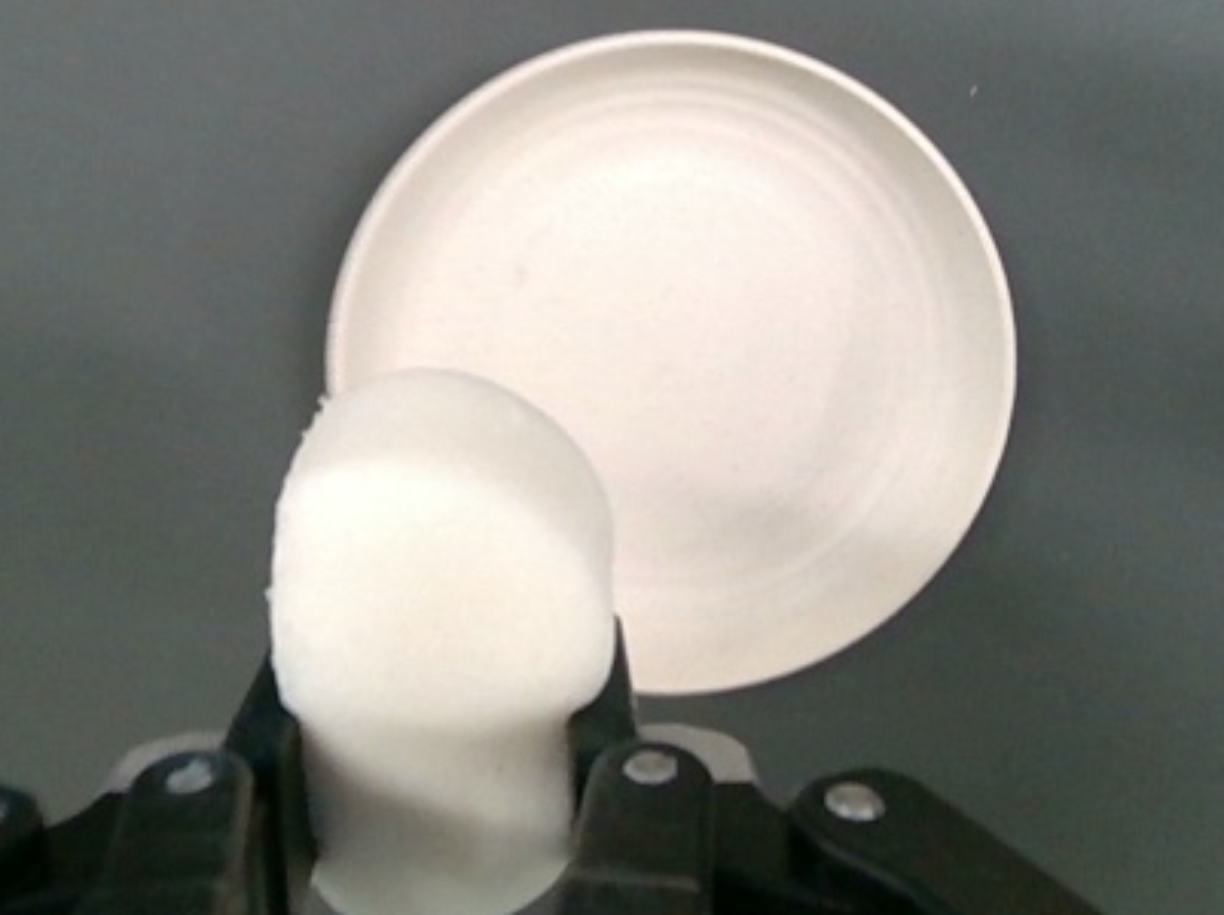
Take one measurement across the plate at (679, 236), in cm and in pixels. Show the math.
Physical size ~ 19.7 cm
Edge pixels: (462, 102), (938, 563)
Apparent size = sqrt((938 - 462)**2 + (563 - 102)**2) = 663 px
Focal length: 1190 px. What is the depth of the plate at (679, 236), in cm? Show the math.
Depth = focal length * physical size / apparent size = 1190 * 19.7 / 663 = 35.4 cm
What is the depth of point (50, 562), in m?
0.39
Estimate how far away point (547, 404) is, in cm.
36.1
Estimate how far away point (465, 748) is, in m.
0.13
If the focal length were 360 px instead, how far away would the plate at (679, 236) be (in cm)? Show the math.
Depth = focal length * physical size / apparent size = 360 * 19.7 / 663 = 10.7 cm
